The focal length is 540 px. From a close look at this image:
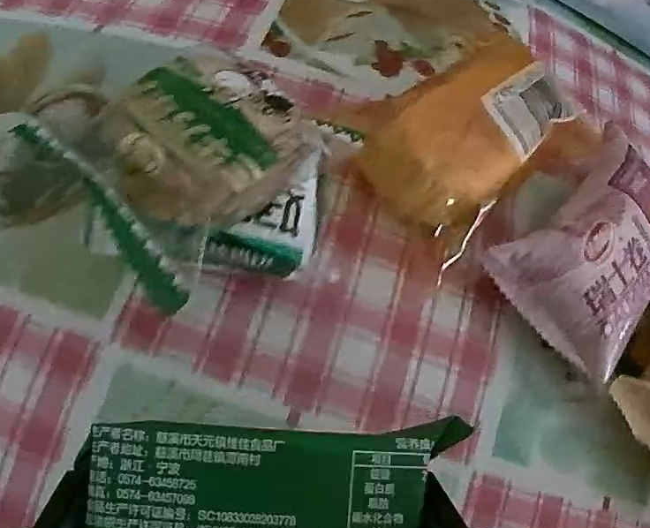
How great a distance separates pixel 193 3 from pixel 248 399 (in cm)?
17.1

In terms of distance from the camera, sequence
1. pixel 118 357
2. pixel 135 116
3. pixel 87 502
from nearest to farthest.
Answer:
pixel 87 502 < pixel 135 116 < pixel 118 357

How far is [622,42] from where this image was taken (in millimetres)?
280

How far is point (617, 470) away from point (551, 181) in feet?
0.387

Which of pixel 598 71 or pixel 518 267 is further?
pixel 598 71

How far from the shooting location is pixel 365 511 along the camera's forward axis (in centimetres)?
9.5

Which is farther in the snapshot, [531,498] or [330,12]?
[330,12]

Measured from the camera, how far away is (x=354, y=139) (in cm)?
15.9

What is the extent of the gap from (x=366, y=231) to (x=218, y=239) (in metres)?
0.059

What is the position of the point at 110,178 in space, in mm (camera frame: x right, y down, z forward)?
(-52, -22, 125)

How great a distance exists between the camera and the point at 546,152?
0.184 m

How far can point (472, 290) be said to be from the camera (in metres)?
0.186

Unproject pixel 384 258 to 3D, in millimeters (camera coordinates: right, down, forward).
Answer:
(20, -2, 183)

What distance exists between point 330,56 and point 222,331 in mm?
125

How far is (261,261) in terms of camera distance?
15.2 cm

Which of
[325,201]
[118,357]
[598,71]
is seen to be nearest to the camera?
[118,357]

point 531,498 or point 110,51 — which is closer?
point 531,498

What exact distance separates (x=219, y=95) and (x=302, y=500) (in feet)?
0.340

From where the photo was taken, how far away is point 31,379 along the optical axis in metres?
0.143

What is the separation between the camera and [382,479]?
98mm

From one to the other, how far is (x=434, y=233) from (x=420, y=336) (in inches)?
1.48

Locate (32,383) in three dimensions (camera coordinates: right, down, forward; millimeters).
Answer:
(-88, 35, 143)

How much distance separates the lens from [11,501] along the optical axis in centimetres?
12.8
